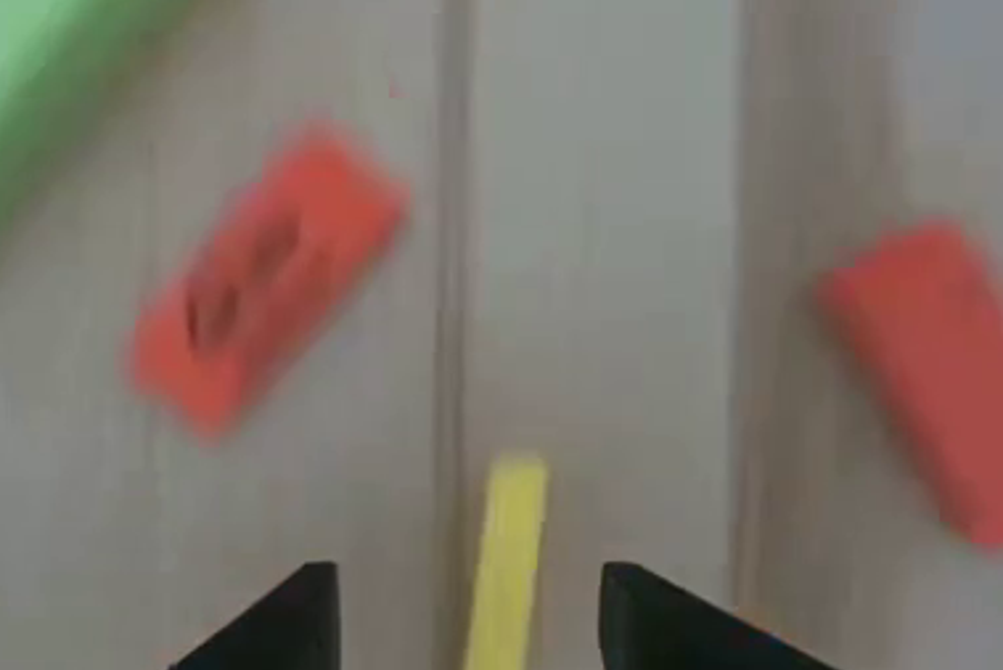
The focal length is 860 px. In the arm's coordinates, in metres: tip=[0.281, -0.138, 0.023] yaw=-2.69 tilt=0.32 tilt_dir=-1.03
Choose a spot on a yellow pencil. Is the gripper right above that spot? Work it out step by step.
Yellow pencil: pixel (504, 594)
Going straight down, the gripper lands at: (466, 573)
Gap right in the picture ≈ 0.006 m
Gap up in the picture ≈ -0.004 m
Picture right, in the arm's axes = (cos(yaw), sin(yaw)) = (cos(-2.69), sin(-2.69)) = (-0.900, -0.436)
Picture up, in the arm's axes = (-sin(yaw), cos(yaw)) = (0.436, -0.900)
Move = gap right * picture right + gap up * picture up = 0.006 * (-0.900, -0.436) + (-0.004) * (0.436, -0.900) = (-0.007, 0.001) m
Goal = tip + move = (0.281, -0.138) + (-0.007, 0.001) = (0.274, -0.137) m
Distance to move = sqrt((-0.007)^2 + 0.001^2) = 0.007 m
Lined up (within 0.02 m)? 0.007 < 0.02, so yes
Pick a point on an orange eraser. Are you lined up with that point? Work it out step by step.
Orange eraser: pixel (938, 340)
Going straight down, the gripper lands at: (466, 573)
Gap right in the picture ≈ 0.071 m
Gap up in the picture ≈ 0.036 m
Picture right, in the arm's axes = (cos(yaw), sin(yaw)) = (cos(-2.69), sin(-2.69)) = (-0.900, -0.436)
Picture up, in the arm's axes = (-sin(yaw), cos(yaw)) = (0.436, -0.900)
Move = gap right * picture right + gap up * picture up = 0.071 * (-0.900, -0.436) + 0.036 * (0.436, -0.900) = (-0.048, -0.063) m
Goal = tip + move = (0.281, -0.138) + (-0.048, -0.063) = (0.233, -0.201) m
Distance to move = sqrt((-0.048)^2 + (-0.063)^2) = 0.079 m
Lined up (within 0.02 m)? 0.079 >= 0.02, so no
